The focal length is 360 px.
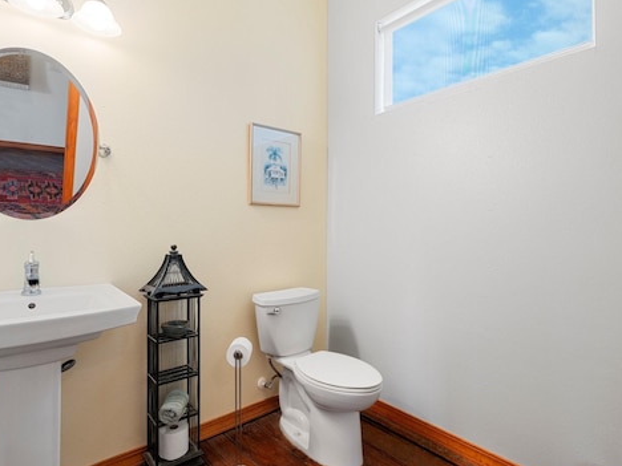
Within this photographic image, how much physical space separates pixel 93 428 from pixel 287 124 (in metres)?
1.85

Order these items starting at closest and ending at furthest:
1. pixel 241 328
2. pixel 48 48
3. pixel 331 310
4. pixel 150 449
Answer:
pixel 48 48
pixel 150 449
pixel 241 328
pixel 331 310

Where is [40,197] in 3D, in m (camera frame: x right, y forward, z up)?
(-1.09, 1.35, 0.14)

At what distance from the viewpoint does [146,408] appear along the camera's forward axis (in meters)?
1.63

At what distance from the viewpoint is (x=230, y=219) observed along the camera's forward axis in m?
1.93

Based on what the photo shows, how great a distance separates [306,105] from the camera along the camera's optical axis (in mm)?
2294

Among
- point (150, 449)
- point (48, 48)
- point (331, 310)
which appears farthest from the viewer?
point (331, 310)

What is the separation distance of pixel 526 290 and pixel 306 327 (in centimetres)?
107

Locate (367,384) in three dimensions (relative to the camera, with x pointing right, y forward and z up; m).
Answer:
(0.24, 1.57, -0.66)

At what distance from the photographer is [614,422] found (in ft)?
4.48

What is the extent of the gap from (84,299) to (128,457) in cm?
81

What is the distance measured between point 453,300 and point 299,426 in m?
1.01

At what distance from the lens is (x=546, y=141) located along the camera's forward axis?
151 cm

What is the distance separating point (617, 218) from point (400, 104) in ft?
3.61

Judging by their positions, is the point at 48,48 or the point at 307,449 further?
the point at 307,449

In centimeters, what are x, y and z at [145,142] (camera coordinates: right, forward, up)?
(-78, 161, 42)

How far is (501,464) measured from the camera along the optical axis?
5.34ft

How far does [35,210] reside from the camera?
1.34 meters

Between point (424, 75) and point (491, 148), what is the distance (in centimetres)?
59

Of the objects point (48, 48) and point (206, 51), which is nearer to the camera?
point (48, 48)

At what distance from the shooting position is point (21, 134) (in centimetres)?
132

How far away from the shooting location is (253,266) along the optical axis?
6.68ft

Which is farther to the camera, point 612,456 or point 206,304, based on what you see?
point 206,304
